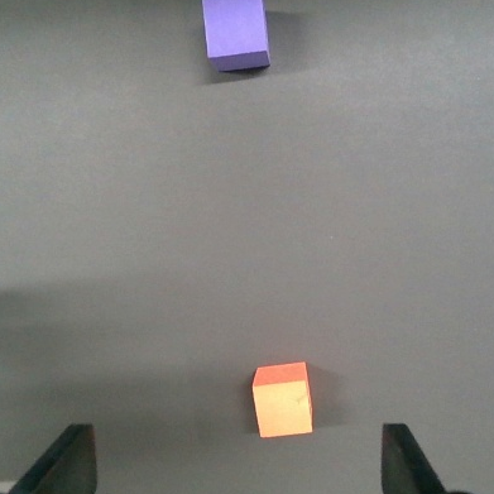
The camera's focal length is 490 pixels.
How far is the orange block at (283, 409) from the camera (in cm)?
56.1
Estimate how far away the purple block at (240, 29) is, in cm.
49.8
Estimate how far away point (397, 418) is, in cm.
59.8
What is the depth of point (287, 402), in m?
0.546
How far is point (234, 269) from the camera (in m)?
0.589
